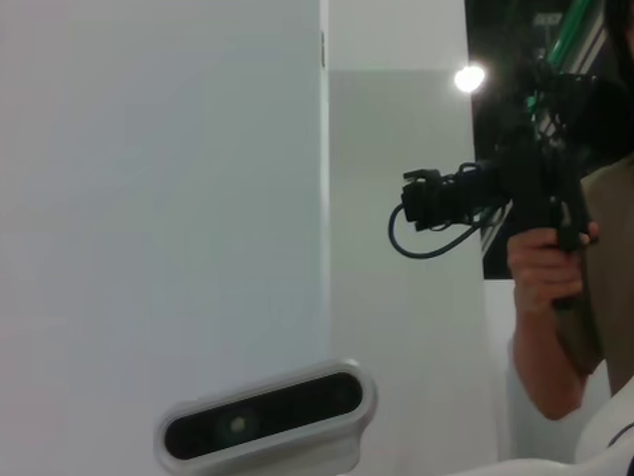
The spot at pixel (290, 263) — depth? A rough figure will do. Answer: Close to 82 cm.
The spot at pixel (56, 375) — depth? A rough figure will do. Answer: Close to 79 cm.
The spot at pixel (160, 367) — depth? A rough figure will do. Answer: Close to 79 cm.
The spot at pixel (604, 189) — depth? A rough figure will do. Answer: Close to 108 cm.
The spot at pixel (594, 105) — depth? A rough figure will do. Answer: Close to 118 cm.
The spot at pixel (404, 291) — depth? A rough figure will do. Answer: Close to 182 cm.
